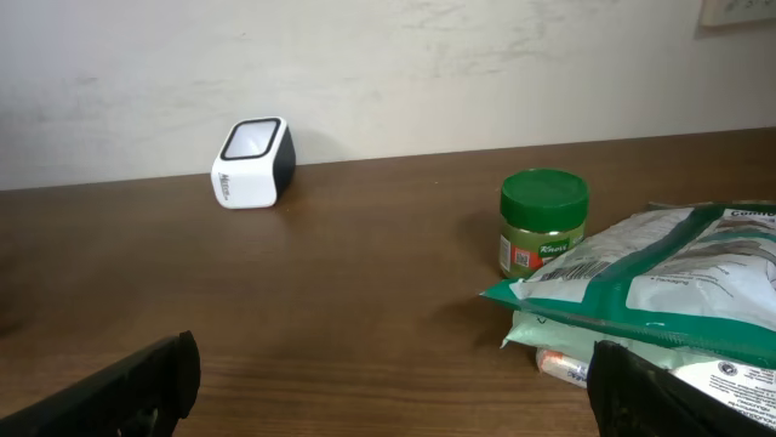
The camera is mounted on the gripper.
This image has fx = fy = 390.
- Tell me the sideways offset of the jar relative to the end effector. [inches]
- right: 4.9 inches
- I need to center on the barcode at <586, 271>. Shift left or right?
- right
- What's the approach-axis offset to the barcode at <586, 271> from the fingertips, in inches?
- about 4.9 inches
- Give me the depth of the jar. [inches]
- about 12.0 inches
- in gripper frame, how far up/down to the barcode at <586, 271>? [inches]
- down: 2.1 inches
